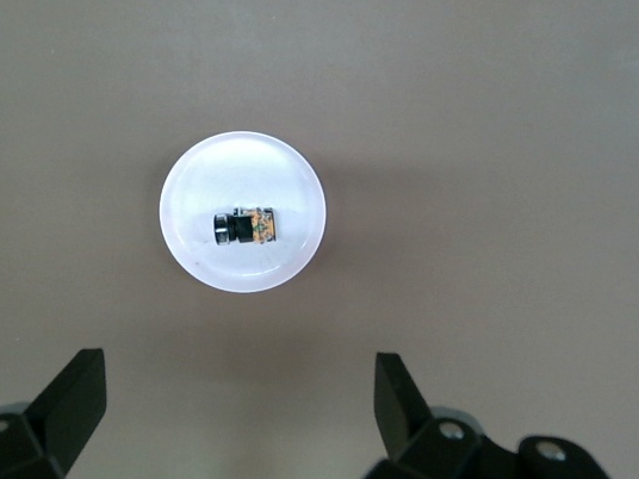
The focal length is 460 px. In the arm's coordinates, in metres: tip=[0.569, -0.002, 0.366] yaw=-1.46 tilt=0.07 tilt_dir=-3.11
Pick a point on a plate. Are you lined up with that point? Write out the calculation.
Plate: at (241, 169)
Where the gripper would land: (263, 188)
Gap right in the image ≈ -0.025 m
Gap up in the image ≈ 0.022 m
Image right, in the arm's axes = (cos(yaw), sin(yaw)) = (cos(-1.46), sin(-1.46)) = (0.111, -0.994)
Image up, in the arm's axes = (-sin(yaw), cos(yaw)) = (0.994, 0.111)
Move = gap right × image right + gap up × image up = -0.025 × (0.111, -0.994) + 0.022 × (0.994, 0.111) = (0.019, 0.027) m
New position = tip + move = (0.569, -0.002) + (0.019, 0.027) = (0.588, 0.025) m
Distance to move = √(0.019² + 0.027²) = 0.033 m
Lined up (within 0.02 m)? 0.033 ≥ 0.02, so no
